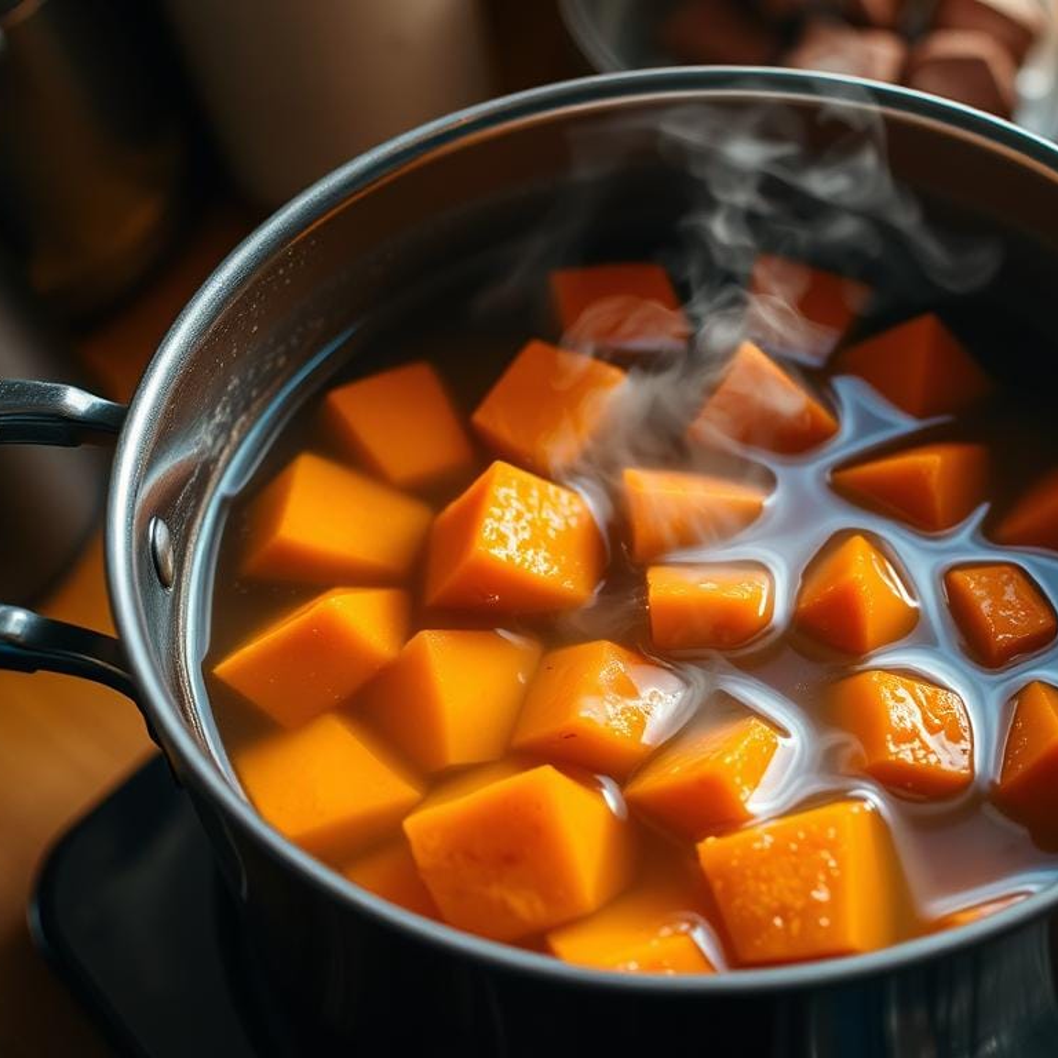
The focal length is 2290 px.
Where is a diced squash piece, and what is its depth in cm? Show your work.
Position in the image: (521, 853)
Edges: (415, 863), (633, 842)
Apparent span = sqrt((633 - 415)**2 + (863 - 842)**2) = 219 px
Physical span ~ 4.6 cm
Depth = focal length * physical span / apparent span = 2290 * 4.6 / 219 = 48.1 cm
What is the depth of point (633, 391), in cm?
58.2
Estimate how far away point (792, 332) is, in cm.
59.5
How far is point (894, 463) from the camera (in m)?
0.561
